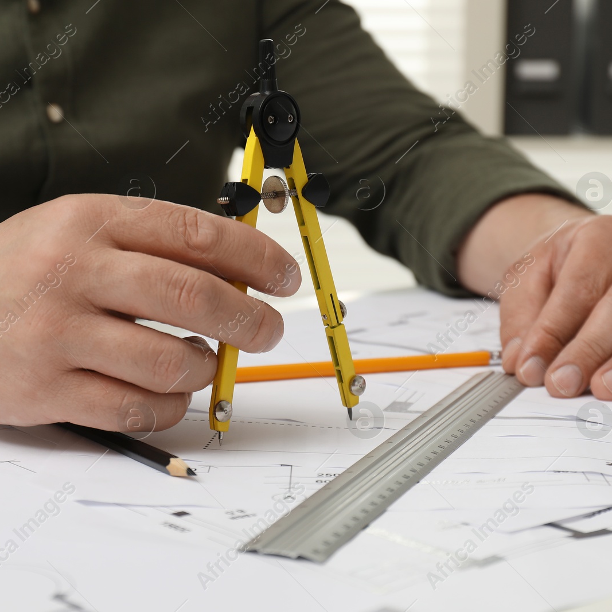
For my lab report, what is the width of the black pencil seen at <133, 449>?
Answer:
0.008 meters
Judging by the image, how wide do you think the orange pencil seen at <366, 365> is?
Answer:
0.007 meters
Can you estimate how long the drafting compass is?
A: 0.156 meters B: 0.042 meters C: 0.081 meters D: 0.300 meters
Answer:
A
